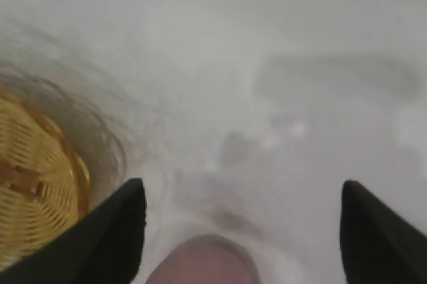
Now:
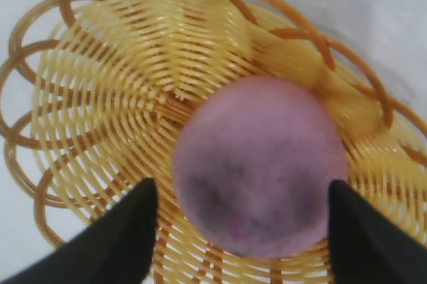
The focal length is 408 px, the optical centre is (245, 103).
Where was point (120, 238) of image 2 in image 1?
on the gripper
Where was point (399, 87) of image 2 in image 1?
[108, 120]
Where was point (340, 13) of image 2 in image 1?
[66, 83]
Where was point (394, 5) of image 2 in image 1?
[94, 72]
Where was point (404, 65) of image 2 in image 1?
[107, 105]
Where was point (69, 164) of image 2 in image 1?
out of view
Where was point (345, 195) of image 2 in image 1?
on the gripper
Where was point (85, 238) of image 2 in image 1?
on the gripper
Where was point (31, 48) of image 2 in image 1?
out of view
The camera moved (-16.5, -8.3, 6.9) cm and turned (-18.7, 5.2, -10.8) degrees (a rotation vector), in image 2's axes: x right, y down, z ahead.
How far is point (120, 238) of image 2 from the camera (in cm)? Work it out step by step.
Match in image 1: it moves with the camera, so can't triangulate
Depth ~ 9.2 cm
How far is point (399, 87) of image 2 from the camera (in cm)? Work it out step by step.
Match in image 1: (108, 120)
Lens distortion: small
With the camera's turn undone = (108, 120) rotated by (18.7, -5.2, 10.8) degrees = (69, -51)
Disparity in x = 69 - 399 = -330 px
Pixels from centre = 69 - 245 = -176 px
Depth = (focal length * move right - pixels from centre * move ahead) / disparity = (408 * (-16.5) - (-176) * 6.9) / (-330) = (-6732 - (-1214.4)) / (-330) = -5517.6 / (-330) = 16.7 cm
